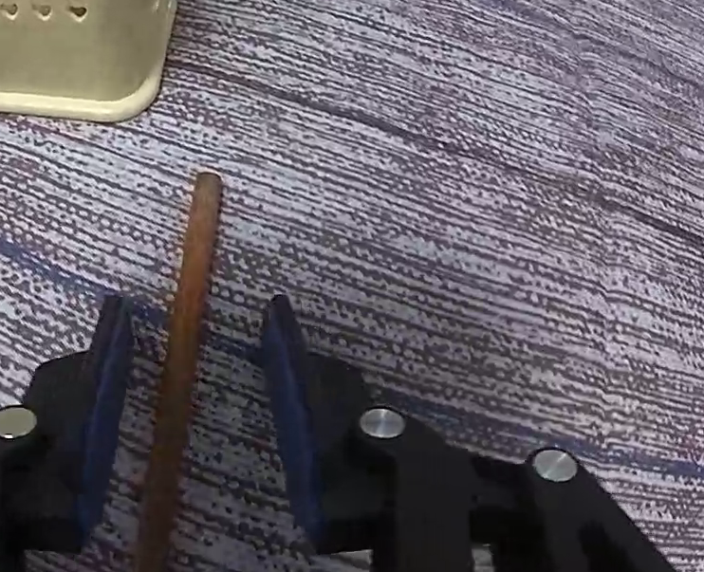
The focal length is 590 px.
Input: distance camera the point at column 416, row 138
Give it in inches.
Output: The point at column 416, row 138 sits about 6.5 in away.
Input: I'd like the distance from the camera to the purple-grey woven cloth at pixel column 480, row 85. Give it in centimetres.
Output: Depth: 18.3 cm.
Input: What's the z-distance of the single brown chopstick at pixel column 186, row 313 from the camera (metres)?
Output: Somewhere near 0.127 m.
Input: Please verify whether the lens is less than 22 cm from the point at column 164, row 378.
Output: Yes
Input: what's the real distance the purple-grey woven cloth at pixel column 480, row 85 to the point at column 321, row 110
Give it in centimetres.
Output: Close to 5.8 cm.
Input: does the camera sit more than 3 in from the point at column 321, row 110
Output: Yes
